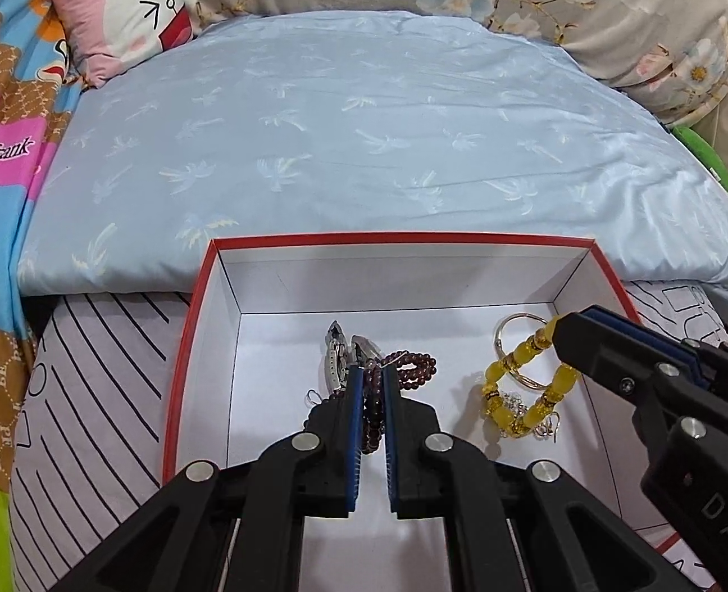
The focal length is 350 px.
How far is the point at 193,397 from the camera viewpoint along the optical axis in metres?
0.129

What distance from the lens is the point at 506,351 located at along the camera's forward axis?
0.205 metres

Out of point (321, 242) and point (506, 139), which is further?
point (506, 139)

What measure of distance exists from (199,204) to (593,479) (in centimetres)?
31.3

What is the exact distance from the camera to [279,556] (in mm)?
45

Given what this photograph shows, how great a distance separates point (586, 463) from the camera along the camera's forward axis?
160mm

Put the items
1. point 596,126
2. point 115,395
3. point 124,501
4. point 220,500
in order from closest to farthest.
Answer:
point 220,500 < point 124,501 < point 115,395 < point 596,126

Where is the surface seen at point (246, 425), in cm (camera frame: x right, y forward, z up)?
(-6.3, 16.9, -7.0)

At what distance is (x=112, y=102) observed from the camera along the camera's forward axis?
34.0 cm

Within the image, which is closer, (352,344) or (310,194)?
(352,344)

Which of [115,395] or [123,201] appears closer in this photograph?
[115,395]

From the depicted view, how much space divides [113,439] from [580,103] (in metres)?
0.806

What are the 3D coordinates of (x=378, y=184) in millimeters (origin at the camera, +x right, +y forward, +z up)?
(11, 244, 81)

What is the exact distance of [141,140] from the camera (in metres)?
0.268

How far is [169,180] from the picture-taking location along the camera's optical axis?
0.751ft

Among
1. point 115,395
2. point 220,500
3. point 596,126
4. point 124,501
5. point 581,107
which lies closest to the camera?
point 220,500

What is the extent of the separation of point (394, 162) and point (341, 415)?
225mm

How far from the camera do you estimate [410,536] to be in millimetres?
139

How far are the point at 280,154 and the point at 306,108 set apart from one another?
9.7 centimetres

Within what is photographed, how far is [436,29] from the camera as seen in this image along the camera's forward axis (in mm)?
623

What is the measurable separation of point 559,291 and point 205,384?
0.232 meters

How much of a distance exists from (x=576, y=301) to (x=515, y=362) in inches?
3.35

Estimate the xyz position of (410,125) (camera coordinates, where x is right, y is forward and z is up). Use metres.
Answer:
(0.045, 0.309, 0.167)
